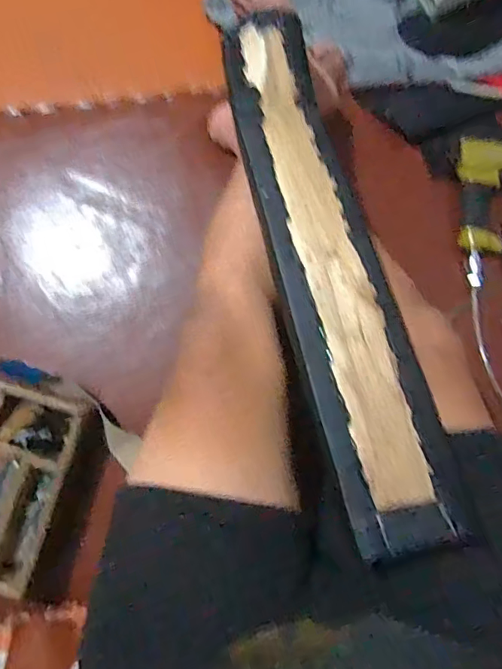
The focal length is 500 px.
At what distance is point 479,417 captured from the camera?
52.6 cm

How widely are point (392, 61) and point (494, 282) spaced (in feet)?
1.25

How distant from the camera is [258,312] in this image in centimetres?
54.2

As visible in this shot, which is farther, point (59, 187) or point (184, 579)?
point (59, 187)

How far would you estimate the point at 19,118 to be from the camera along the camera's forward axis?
77.1 centimetres

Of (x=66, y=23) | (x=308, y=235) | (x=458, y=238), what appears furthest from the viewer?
(x=66, y=23)

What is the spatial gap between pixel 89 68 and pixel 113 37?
0.08 meters

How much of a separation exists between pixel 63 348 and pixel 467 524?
530 mm

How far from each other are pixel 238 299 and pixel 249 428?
13.1cm

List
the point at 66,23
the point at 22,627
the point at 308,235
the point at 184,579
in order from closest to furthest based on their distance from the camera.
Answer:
the point at 184,579, the point at 308,235, the point at 22,627, the point at 66,23

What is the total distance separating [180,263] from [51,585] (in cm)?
45.5

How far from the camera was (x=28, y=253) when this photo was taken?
730mm

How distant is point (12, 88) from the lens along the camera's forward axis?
81.7 cm

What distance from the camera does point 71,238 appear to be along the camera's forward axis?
0.74 m

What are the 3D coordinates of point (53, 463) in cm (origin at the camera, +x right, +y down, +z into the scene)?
(-24.4, 15.2, 64.2)

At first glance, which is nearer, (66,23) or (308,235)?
(308,235)

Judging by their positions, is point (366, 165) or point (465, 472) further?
point (366, 165)

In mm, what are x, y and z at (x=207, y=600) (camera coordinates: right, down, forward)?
(-38, 212, 461)

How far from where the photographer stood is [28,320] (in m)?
0.71

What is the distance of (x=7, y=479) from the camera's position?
0.64 metres

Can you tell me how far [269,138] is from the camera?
558mm

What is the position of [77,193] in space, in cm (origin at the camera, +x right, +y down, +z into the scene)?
(-27.4, -22.5, 74.7)

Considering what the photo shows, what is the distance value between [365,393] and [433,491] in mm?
93
